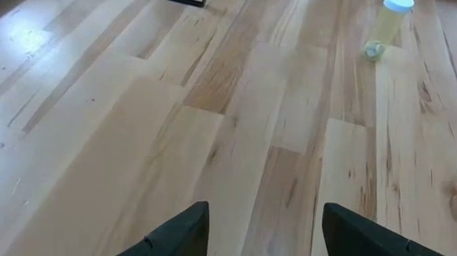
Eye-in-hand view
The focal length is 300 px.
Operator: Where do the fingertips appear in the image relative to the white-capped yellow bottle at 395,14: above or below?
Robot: below
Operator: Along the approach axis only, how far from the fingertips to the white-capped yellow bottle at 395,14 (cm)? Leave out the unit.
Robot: 21.1
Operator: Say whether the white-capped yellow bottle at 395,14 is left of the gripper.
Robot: nope
